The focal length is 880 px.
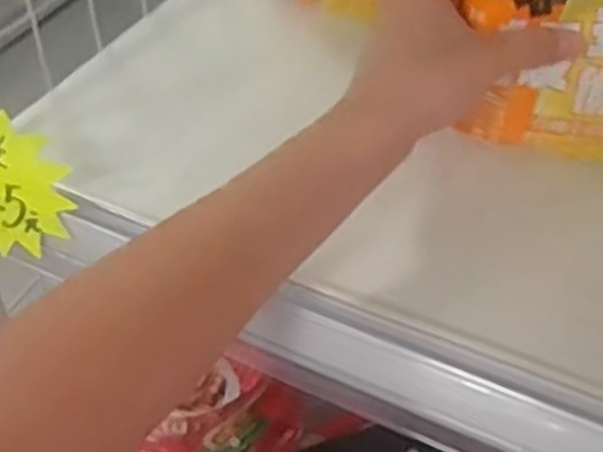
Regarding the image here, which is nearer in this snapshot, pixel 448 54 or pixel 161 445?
pixel 448 54

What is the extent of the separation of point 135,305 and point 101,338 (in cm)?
1.8

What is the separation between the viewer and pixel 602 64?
439 mm

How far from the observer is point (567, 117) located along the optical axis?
45.9 centimetres

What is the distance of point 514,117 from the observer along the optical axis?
0.456m

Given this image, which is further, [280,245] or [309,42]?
[309,42]

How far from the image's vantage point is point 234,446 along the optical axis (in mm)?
629

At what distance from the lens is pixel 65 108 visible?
556 millimetres

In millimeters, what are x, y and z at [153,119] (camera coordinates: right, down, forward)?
(-92, -66, 537)

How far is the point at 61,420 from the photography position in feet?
1.037

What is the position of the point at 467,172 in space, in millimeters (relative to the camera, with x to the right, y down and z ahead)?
(92, -30, 487)

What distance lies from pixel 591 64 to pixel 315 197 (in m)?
0.171

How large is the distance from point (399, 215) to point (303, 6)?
237 mm

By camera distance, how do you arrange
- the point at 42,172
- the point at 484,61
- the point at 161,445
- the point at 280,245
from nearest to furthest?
the point at 280,245 < the point at 484,61 < the point at 42,172 < the point at 161,445

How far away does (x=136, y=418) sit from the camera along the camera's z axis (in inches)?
13.42

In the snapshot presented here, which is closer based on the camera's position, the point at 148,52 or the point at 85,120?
the point at 85,120

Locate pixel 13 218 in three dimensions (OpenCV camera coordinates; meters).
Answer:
(-0.162, -0.004, 0.489)

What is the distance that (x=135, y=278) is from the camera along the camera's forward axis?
0.340 meters

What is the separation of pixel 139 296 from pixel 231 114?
0.231m

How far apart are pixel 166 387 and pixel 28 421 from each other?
5.8cm

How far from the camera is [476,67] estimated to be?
0.408 m

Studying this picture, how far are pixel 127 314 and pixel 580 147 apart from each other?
271 millimetres

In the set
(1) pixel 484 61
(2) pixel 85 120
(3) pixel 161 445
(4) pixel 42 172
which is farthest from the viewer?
(3) pixel 161 445
